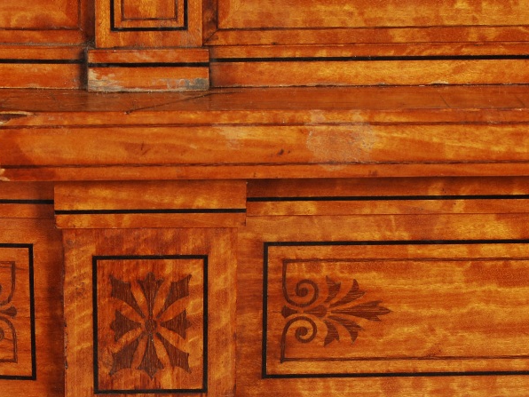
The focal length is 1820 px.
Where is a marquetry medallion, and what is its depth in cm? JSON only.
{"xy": [149, 322], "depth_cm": 73.4}
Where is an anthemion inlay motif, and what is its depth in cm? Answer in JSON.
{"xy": [325, 311], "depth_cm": 74.4}
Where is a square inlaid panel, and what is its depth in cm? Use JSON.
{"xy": [150, 325], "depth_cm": 73.5}
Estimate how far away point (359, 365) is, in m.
0.75
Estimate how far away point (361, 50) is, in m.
0.74
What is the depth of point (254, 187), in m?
0.73
